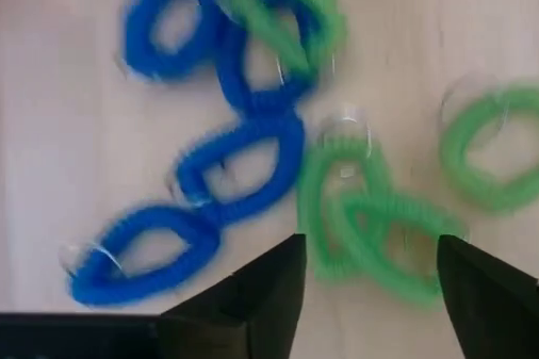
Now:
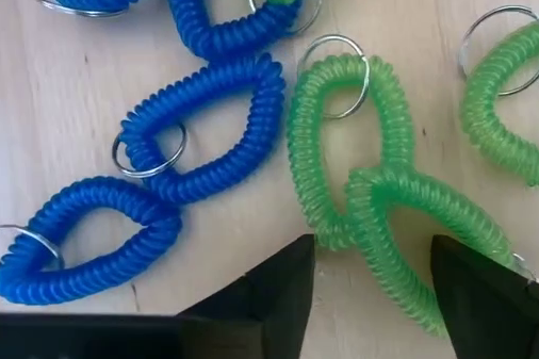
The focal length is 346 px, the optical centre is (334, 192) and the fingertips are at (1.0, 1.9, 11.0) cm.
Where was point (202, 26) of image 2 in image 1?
[243, 93]
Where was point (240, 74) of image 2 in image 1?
[270, 128]
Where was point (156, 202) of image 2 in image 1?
[201, 225]
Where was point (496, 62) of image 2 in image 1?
[467, 121]
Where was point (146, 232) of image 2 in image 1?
[192, 249]
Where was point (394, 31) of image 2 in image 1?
[389, 94]
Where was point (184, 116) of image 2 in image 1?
[225, 157]
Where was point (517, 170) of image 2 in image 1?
[484, 199]
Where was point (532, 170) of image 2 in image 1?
[495, 199]
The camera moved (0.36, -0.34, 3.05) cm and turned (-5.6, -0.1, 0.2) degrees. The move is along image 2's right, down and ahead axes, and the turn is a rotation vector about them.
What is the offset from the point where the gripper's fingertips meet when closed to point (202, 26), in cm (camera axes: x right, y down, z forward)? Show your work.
Match in image 1: (243, 93)
Lens distortion: small
Corrected for the turn = (243, 93) rotated by (5.6, 0.1, -0.2) degrees = (240, 56)
Disparity in x = 240 - 202 = 38 px
Pixels from centre = 240 - 334 = -94 px
Depth = (focal length × move right - pixels from centre × move ahead) / disparity = (346 × 0.36 - (-94) × 3.05) / 38 = (124.56 - (-286.7)) / 38 = 411.26 / 38 = 10.8 cm
Right of the camera = (x - centre x) × depth / focal length = (202 - 334) × 10.8 / 346 = -4.1 cm
Down from the camera = (y - centre y) × depth / focal length = (26 - 192) × 10.8 / 346 = -5.2 cm
Offset = (right, down, depth) - fingertips = (-4.1, -5.2, 10.8) - (1.0, 1.9, 11.0) = (-5.1, -7.1, -0.2) cm
Would closing now pinch that exact spot? no
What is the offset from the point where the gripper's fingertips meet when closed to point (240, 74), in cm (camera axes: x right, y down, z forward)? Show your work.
Match in image 1: (270, 128)
Lens distortion: small
Corrected for the turn = (270, 128) rotated by (5.6, 0.1, -0.2) degrees = (269, 93)
Disparity in x = 269 - 240 = 29 px
Pixels from centre = 269 - 334 = -65 px
Depth = (focal length × move right - pixels from centre × move ahead) / disparity = (346 × 0.36 - (-65) × 3.05) / 29 = (124.56 - (-198.25)) / 29 = 322.81 / 29 = 11.1 cm
Right of the camera = (x - centre x) × depth / focal length = (240 - 334) × 11.1 / 346 = -3.0 cm
Down from the camera = (y - centre y) × depth / focal length = (74 - 192) × 11.1 / 346 = -3.8 cm
Offset = (right, down, depth) - fingertips = (-3.0, -3.8, 11.1) - (1.0, 1.9, 11.0) = (-4.0, -5.7, 0.1) cm
Would closing now pinch that exact spot? no
